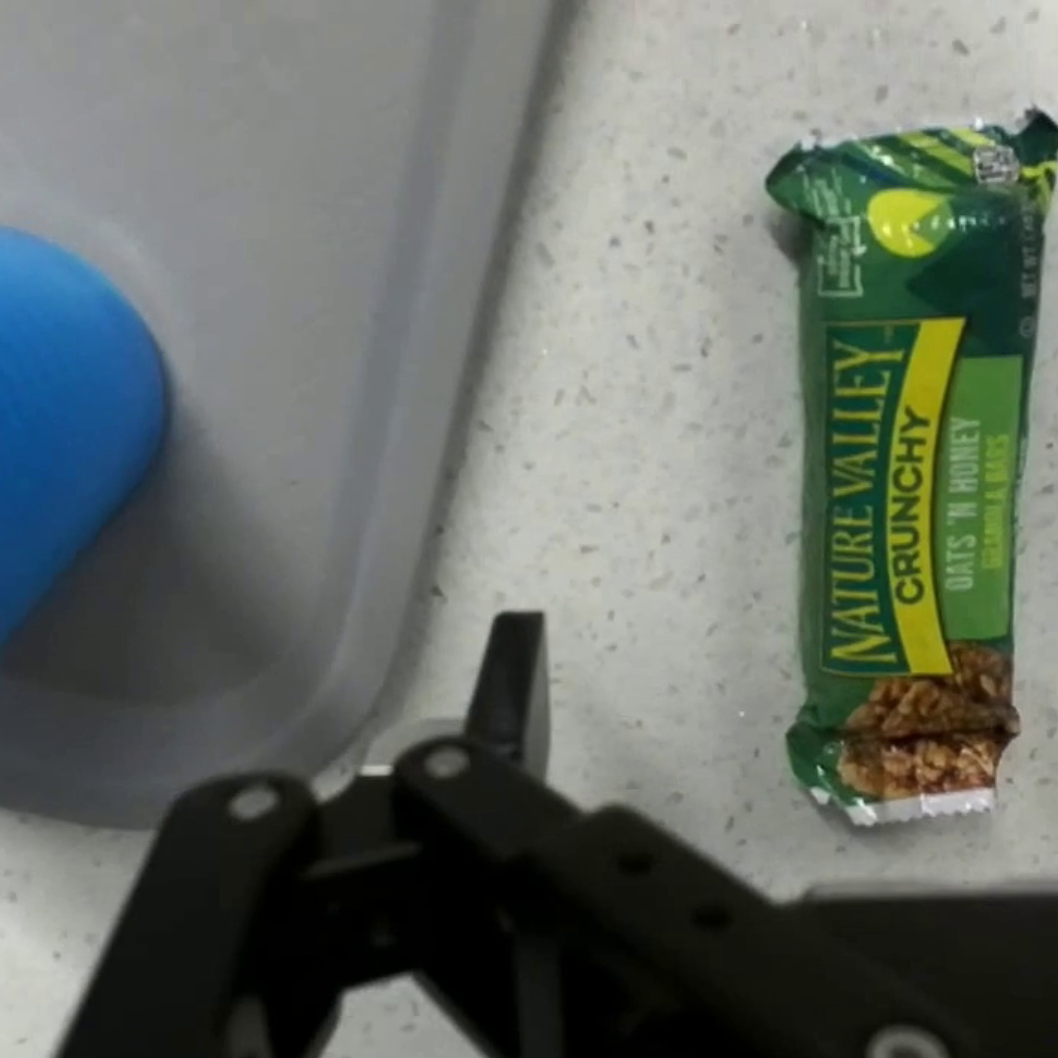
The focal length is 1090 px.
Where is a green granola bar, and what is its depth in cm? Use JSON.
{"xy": [921, 203], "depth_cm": 17.9}
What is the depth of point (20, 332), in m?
0.156
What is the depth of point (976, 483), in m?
0.194
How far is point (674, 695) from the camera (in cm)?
23.4
